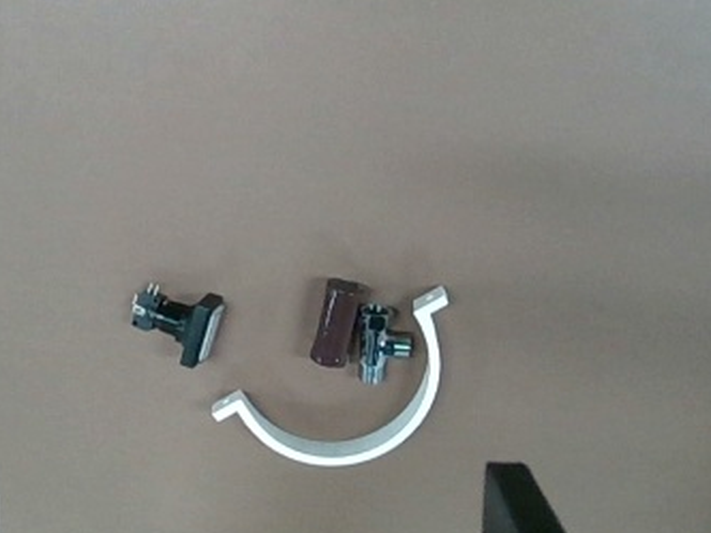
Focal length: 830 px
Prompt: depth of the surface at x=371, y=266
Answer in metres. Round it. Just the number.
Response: 0.63

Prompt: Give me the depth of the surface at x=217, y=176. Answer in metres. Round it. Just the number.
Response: 0.60

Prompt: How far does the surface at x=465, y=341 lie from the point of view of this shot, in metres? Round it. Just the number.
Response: 0.65

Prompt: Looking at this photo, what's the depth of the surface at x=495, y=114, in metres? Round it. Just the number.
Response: 0.60

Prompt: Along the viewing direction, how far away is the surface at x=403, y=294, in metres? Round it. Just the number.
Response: 0.63

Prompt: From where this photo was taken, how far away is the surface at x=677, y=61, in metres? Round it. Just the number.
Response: 0.59

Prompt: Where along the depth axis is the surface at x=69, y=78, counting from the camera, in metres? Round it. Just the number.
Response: 0.58

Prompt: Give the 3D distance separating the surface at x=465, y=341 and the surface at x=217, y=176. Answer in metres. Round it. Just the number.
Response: 0.23

